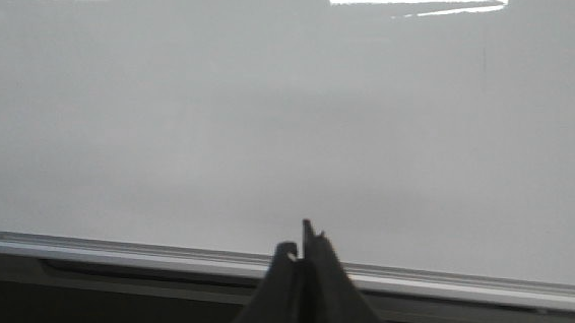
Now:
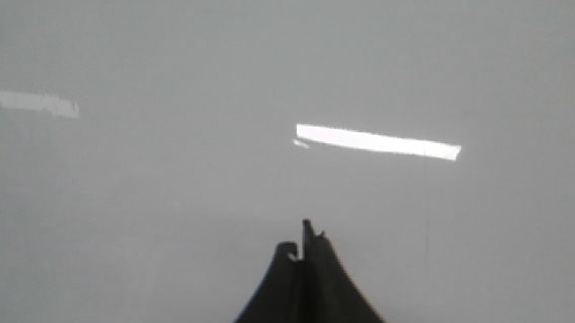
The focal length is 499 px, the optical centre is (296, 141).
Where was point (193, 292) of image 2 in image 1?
[236, 134]
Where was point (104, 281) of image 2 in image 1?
[145, 131]
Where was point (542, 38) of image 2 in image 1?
out of view
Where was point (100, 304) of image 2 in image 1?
[145, 153]
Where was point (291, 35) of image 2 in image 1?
out of view
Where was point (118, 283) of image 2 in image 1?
[159, 132]
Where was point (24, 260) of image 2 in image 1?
[63, 117]
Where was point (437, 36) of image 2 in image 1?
out of view
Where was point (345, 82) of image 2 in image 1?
out of view
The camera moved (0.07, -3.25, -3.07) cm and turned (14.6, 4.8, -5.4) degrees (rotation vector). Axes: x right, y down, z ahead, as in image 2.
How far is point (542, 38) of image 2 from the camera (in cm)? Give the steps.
In image 1: out of view, so can't triangulate
Depth by eye ~ 36.2 cm
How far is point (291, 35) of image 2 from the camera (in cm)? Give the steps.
In image 1: out of view, so can't triangulate
Depth by eye ~ 37.7 cm
